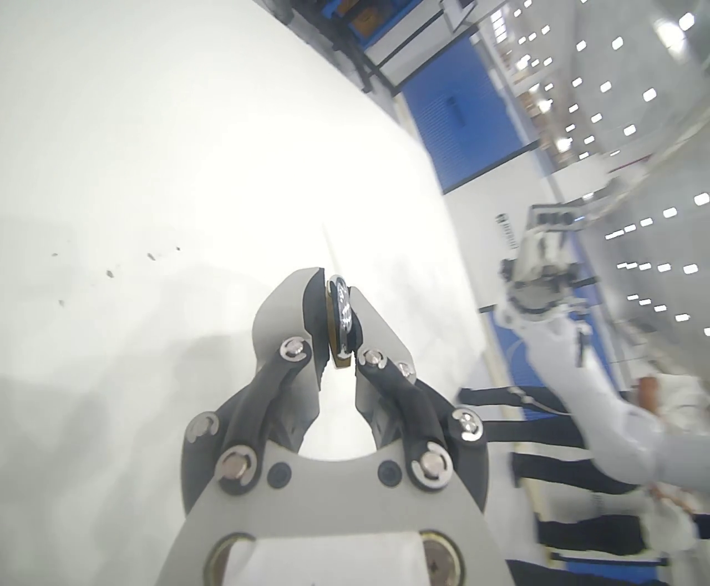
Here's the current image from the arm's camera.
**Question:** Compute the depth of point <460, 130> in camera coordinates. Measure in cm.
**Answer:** The depth is 289.4 cm.

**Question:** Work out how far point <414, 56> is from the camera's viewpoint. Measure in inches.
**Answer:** The camera is 111.7 in from point <414, 56>.

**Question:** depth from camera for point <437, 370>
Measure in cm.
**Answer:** 42.4 cm from the camera.

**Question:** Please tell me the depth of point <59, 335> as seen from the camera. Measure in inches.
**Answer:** 4.5 in or so.

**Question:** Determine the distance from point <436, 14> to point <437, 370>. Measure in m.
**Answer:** 2.983 m or so.

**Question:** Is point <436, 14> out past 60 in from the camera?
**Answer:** yes

